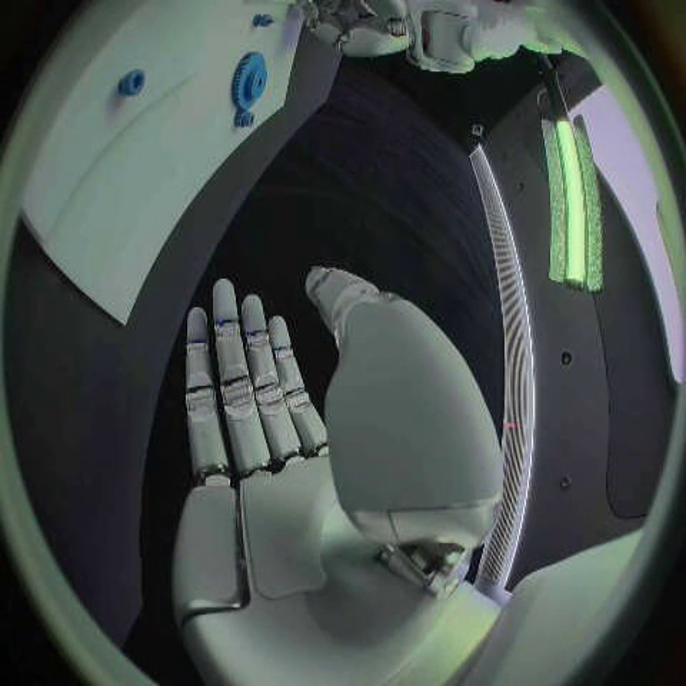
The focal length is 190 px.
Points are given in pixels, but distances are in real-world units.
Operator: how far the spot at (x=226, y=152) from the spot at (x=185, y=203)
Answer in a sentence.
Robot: The spot at (x=185, y=203) lies at a distance from the spot at (x=226, y=152) of about 85mm.
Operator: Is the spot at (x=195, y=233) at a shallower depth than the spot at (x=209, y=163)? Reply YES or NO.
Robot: NO
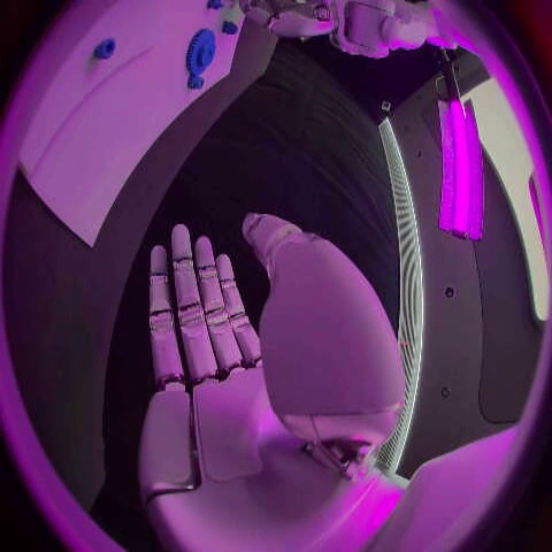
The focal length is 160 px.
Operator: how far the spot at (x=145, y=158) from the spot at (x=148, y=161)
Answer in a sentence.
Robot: The spot at (x=148, y=161) lies at a distance from the spot at (x=145, y=158) of about 13mm.
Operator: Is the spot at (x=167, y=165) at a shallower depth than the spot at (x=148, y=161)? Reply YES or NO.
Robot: NO
